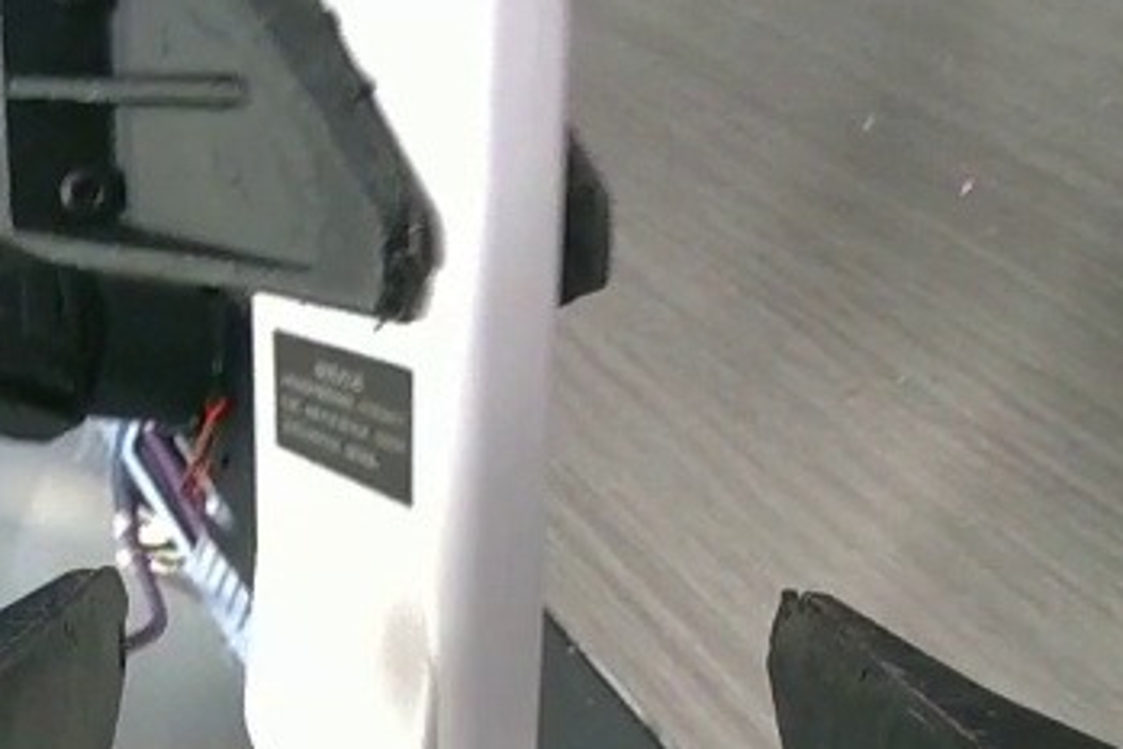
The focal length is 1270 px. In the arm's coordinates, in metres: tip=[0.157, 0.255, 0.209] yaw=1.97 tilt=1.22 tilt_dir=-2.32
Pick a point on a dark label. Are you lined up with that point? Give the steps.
Dark label: at (345, 403)
Going straight down, the gripper lands at: (444, 601)
Gap right in the image ≈ -0.013 m
Gap up in the image ≈ 0.025 m
Image right, in the arm's axes = (cos(yaw), sin(yaw)) = (cos(1.97), sin(1.97)) = (-0.389, 0.921)
Image up, in the arm's axes = (-sin(yaw), cos(yaw)) = (-0.921, -0.389)
Move = gap right × image right + gap up × image up = -0.013 × (-0.389, 0.921) + 0.025 × (-0.921, -0.389) = (-0.018, -0.022) m
New position = tip + move = (0.157, 0.255) + (-0.018, -0.022) = (0.139, 0.233) m
Length of the move = √((-0.018)² + (-0.022)²) = 0.028 m
Lined up (within 0.02 m)? 0.028 ≥ 0.02, so no
